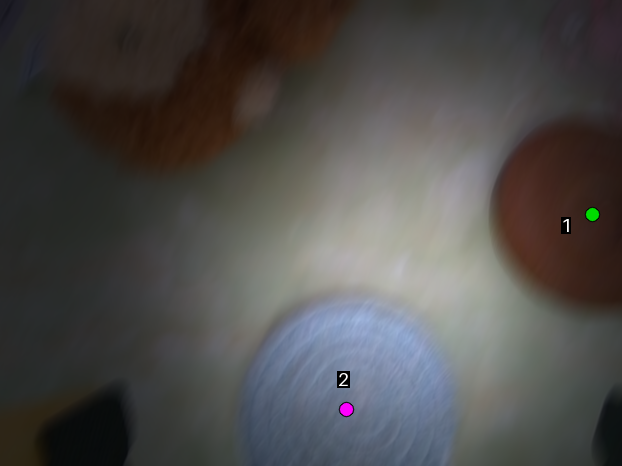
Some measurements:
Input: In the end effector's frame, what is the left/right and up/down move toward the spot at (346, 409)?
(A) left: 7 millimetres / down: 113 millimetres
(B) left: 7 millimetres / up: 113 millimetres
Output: A
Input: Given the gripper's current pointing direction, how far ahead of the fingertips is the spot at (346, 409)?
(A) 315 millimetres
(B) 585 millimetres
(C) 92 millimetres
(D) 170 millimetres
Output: C
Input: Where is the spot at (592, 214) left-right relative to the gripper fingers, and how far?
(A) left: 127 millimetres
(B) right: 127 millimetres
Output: B
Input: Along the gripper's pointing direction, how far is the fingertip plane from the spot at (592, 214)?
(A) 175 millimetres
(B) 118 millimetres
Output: A
